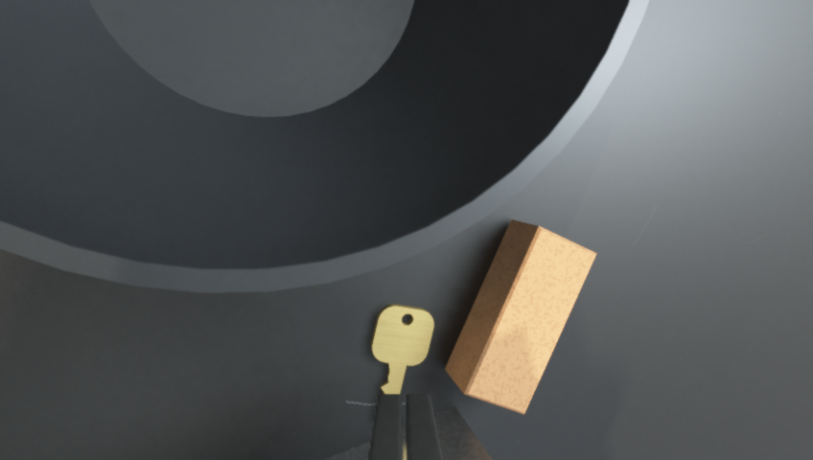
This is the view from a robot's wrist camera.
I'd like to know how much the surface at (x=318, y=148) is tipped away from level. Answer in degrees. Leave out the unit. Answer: 53
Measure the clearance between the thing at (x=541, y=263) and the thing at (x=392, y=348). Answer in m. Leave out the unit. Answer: 0.009
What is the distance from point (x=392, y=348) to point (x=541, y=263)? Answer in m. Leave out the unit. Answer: 0.054
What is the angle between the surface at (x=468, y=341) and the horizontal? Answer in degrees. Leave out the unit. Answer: 90
